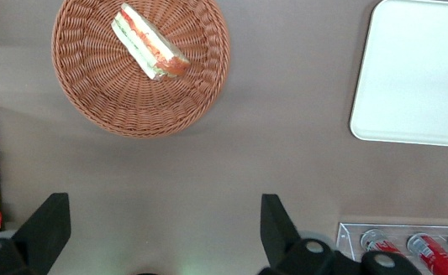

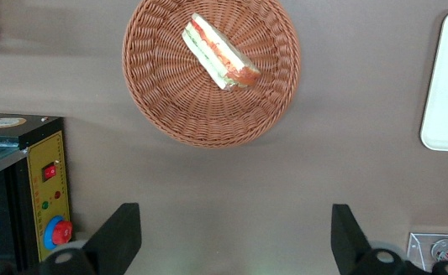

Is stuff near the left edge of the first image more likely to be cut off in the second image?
no

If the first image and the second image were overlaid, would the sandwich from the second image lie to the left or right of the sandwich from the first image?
right

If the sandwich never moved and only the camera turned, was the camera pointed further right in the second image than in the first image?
no

